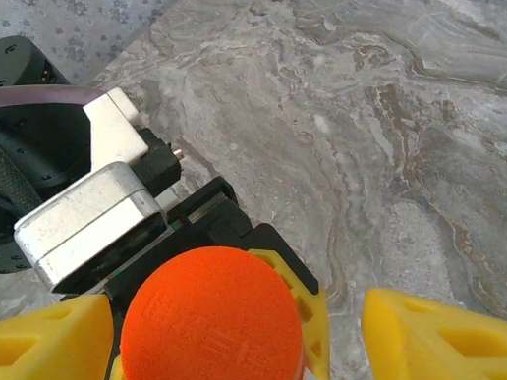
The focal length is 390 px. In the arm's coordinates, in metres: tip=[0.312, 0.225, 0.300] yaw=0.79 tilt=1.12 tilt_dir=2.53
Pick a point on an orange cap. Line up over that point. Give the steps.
Orange cap: pixel (212, 328)
Spot straight below the gripper: (247, 318)
Error right in the image ≈ -0.008 m
Error up in the image ≈ -0.002 m
Image right, in the arm's axes = (cos(yaw), sin(yaw)) = (cos(0.79), sin(0.79)) = (0.704, 0.710)
Image up, in the arm's axes = (-sin(yaw), cos(yaw)) = (-0.710, 0.704)
Move = error right × image right + error up × image up = -0.008 × (0.704, 0.710) + (-0.002) × (-0.710, 0.704) = (-0.004, -0.007) m
New position = tip + move = (0.312, 0.225) + (-0.004, -0.007) = (0.308, 0.218) m
Length of the move = √((-0.004)² + (-0.007)²) = 0.008 m
Already lined up (within 0.02 m)? 0.008 < 0.02, so yes
